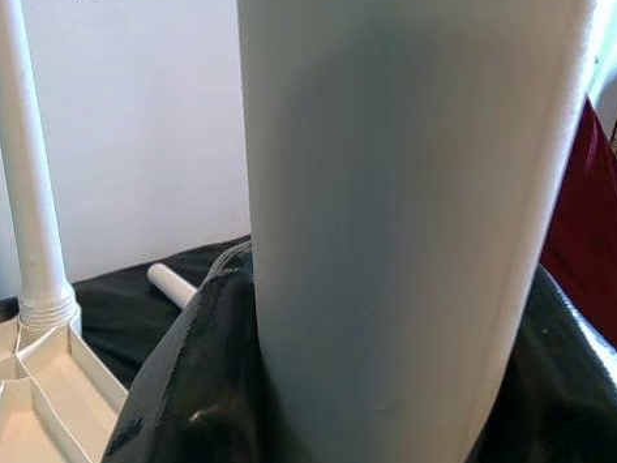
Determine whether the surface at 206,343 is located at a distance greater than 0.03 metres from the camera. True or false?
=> true
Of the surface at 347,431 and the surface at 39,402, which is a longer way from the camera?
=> the surface at 39,402
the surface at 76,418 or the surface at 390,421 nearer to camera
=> the surface at 390,421
